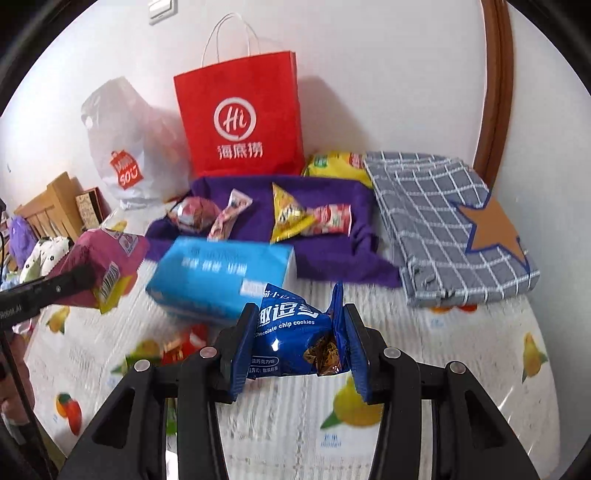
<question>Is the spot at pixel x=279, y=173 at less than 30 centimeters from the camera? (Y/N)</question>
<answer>N</answer>
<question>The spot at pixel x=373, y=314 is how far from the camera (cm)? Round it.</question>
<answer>24 centimeters, roughly.</answer>
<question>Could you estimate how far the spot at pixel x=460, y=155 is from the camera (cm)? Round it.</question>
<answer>The spot at pixel x=460, y=155 sits about 44 centimeters away.</answer>
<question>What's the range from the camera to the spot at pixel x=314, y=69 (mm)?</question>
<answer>The depth is 365 millimeters.</answer>
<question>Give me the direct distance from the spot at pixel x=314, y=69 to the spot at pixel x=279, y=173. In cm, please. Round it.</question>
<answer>The distance is about 25 centimeters.</answer>
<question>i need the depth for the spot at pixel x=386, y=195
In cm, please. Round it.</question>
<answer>Looks like 31 centimeters.</answer>
